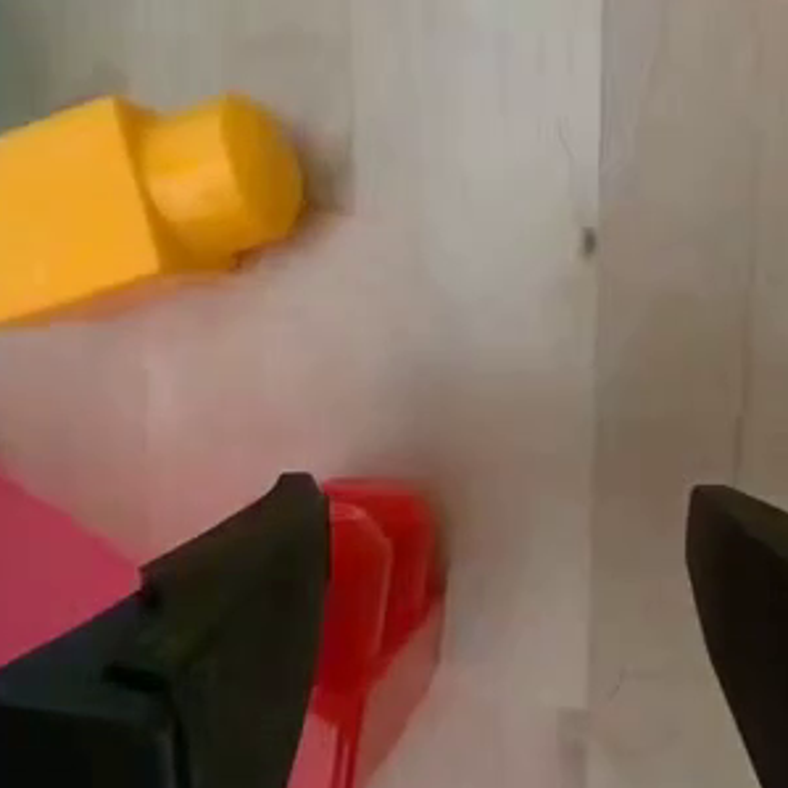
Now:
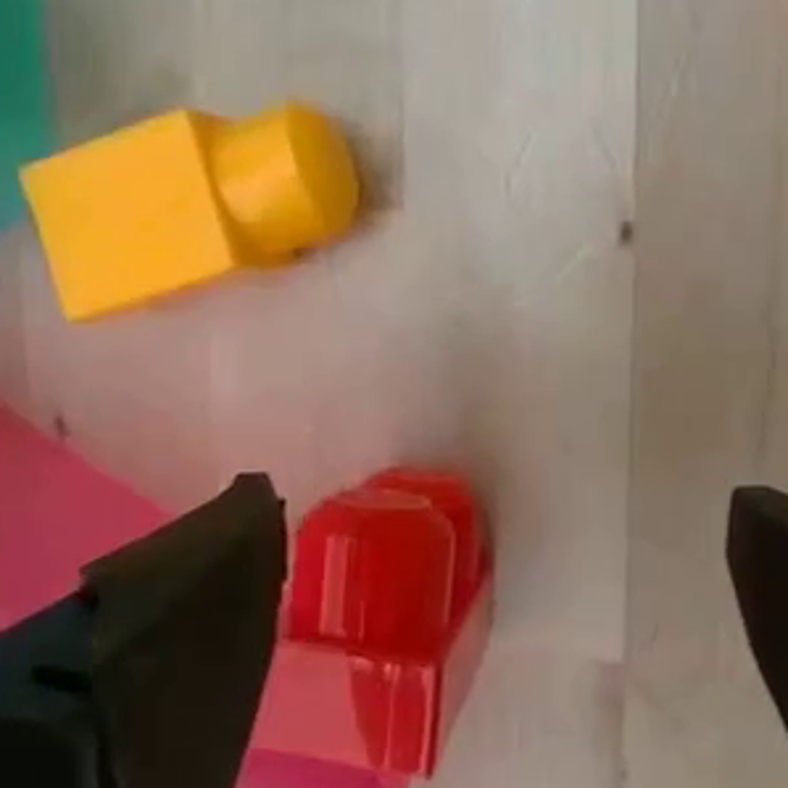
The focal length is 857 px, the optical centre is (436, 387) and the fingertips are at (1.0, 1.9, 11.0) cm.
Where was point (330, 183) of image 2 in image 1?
[268, 182]
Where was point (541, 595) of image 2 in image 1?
[497, 633]
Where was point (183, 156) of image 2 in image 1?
[108, 149]
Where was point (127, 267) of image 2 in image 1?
[48, 269]
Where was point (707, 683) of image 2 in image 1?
[679, 738]
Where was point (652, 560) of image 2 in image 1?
[618, 597]
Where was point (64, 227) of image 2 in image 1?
out of view
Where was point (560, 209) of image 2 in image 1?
[519, 215]
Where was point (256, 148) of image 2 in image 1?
[188, 143]
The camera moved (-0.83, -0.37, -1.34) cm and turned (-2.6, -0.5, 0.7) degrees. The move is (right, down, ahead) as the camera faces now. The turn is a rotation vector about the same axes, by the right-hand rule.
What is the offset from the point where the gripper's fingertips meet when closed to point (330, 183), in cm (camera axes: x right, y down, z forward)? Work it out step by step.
Match in image 1: (268, 182)
Lens distortion: small
Corrected for the turn = (268, 182) rotated by (2.6, 0.5, -0.7) degrees = (271, 143)
Shift in x = 271 - 330 = -59 px
Pixels from centre = 271 - 436 = -165 px
Depth = (focal length * move right - pixels from centre * move ahead) / shift = (857 * (-0.83) - (-165) * (-1.34)) / (-59) = (-711.31 - 221.1) / (-59) = -932.41 / (-59) = 15.8 cm
Right of the camera = (x - centre x) * depth / focal length = (330 - 436) * 15.8 / 857 = -2.0 cm
Down from the camera = (y - centre y) * depth / focal length = (183 - 387) * 15.8 / 857 = -3.8 cm
Offset = (right, down, depth) - fingertips = (-2.0, -3.8, 15.8) - (1.0, 1.9, 11.0) = (-3.0, -5.7, 4.8) cm
Between the fingers? no
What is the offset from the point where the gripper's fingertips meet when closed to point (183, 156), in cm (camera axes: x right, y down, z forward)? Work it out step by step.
Match in image 1: (108, 149)
Lens distortion: small
Corrected for the turn = (108, 149) rotated by (2.6, 0.5, -0.7) degrees = (109, 111)
Shift in x = 109 - 183 = -74 px
Pixels from centre = 109 - 436 = -327 px
Depth = (focal length * move right - pixels from centre * move ahead) / shift = (857 * (-0.83) - (-327) * (-1.34)) / (-74) = (-711.31 - 438.18) / (-74) = -1149.49 / (-74) = 15.5 cm
Right of the camera = (x - centre x) * depth / focal length = (183 - 436) * 15.5 / 857 = -4.6 cm
Down from the camera = (y - centre y) * depth / focal length = (156 - 387) * 15.5 / 857 = -4.2 cm
Offset = (right, down, depth) - fingertips = (-4.6, -4.2, 15.5) - (1.0, 1.9, 11.0) = (-5.6, -6.1, 4.5) cm
Between the fingers? no
